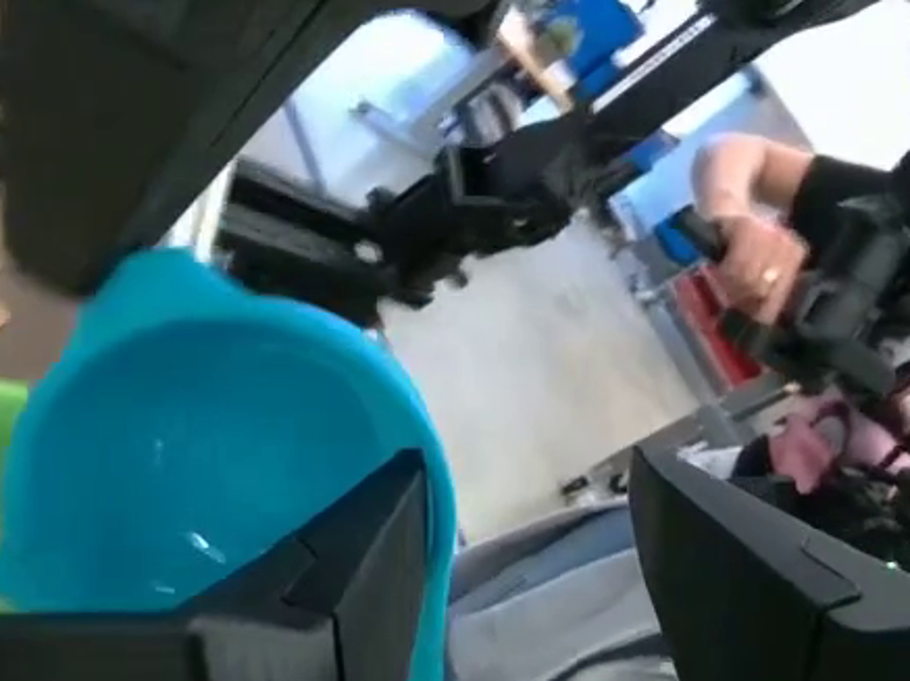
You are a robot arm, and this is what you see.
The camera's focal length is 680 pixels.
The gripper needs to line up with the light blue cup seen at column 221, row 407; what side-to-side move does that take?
left: 5.2 cm

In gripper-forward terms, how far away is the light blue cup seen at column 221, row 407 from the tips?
0.8 cm

